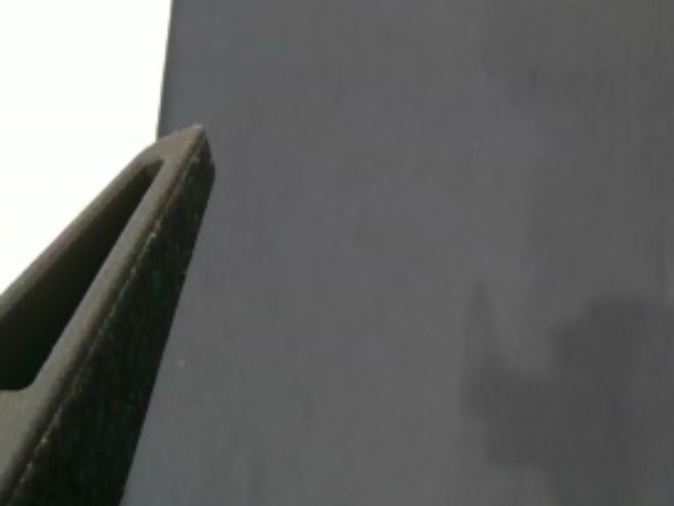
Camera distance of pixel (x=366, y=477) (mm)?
About 427 millimeters
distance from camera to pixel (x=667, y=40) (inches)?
About 15.0 inches
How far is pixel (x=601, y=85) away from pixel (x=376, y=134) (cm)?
About 12.2 centimeters
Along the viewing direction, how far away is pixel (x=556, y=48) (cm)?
About 40.1 centimeters
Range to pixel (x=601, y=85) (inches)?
About 15.4 inches
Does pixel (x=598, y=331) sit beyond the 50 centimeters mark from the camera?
Nope
